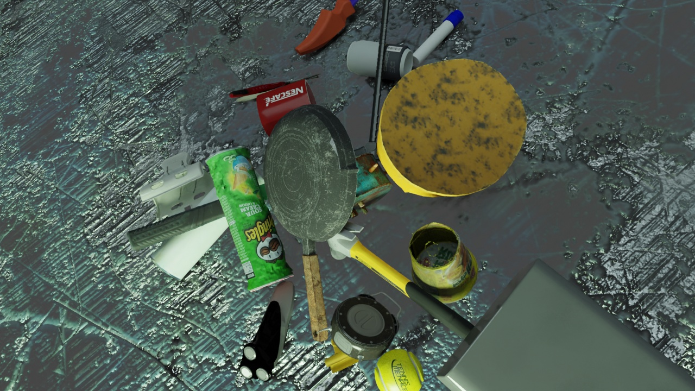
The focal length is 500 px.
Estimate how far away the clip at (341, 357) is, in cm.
72.7
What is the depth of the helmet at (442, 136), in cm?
78.5
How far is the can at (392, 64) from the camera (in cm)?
94.3
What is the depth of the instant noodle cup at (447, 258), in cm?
70.9
